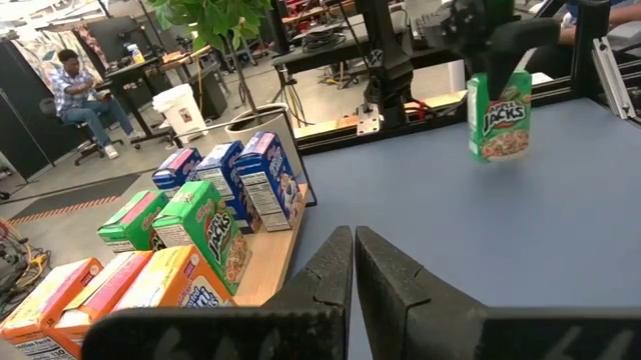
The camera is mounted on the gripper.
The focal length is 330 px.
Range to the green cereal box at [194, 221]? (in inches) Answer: approx. 13.4in
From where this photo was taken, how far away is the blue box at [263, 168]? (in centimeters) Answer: approx. 40.5cm
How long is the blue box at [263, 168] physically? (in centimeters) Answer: approx. 13.2cm
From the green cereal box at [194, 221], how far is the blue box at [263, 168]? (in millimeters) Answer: approx. 106mm
